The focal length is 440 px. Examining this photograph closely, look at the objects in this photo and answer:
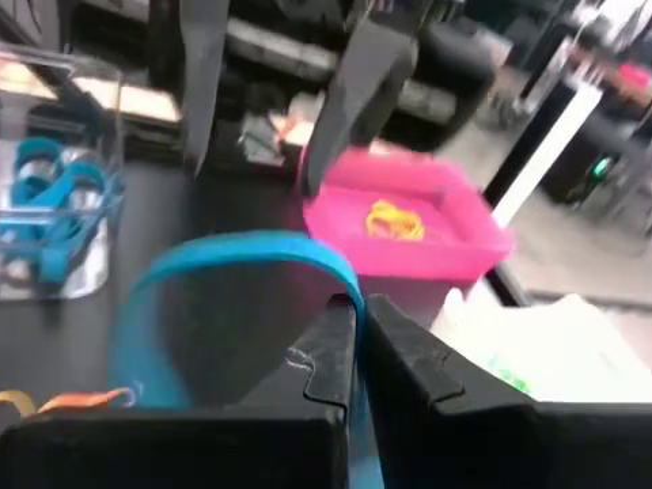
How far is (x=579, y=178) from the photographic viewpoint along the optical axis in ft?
9.772

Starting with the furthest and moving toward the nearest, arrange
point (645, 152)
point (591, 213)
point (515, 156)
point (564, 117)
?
point (591, 213) → point (645, 152) → point (515, 156) → point (564, 117)

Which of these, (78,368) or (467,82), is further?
(78,368)

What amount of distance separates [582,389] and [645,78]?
332.3 centimetres

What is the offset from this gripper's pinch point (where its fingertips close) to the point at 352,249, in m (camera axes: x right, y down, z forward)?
(0.019, -0.013, 0.373)

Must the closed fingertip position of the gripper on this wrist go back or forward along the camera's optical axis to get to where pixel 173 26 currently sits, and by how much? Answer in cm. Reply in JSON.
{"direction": "forward", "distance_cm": 5.8}

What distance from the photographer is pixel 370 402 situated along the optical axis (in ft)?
0.312

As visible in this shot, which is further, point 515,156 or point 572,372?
point 515,156

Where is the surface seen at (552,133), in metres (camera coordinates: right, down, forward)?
(0.877, -0.429, 1.704)

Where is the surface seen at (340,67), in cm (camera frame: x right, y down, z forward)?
(0.6, -6.8, 17.0)

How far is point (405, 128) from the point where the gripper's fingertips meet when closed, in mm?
139

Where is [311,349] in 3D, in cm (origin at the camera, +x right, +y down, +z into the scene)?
(-0.2, 1.8, 7.5)

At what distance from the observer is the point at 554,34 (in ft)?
12.213

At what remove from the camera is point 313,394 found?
0.200 feet

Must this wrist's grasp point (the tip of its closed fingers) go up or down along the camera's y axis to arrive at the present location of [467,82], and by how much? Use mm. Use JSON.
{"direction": "up", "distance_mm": 90}

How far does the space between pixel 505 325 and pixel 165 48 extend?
0.423 metres

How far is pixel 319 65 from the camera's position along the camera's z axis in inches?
7.51

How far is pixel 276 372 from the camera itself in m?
0.067

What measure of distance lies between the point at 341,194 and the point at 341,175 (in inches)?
1.06

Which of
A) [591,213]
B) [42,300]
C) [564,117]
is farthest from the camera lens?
[591,213]

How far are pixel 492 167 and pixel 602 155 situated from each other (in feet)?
2.270

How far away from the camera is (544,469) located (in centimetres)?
3.8

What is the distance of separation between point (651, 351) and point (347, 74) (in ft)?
8.572

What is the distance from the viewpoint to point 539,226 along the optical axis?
9.171ft

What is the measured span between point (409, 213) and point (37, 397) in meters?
0.484

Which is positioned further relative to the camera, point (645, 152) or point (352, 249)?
point (645, 152)

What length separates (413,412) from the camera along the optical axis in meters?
0.068
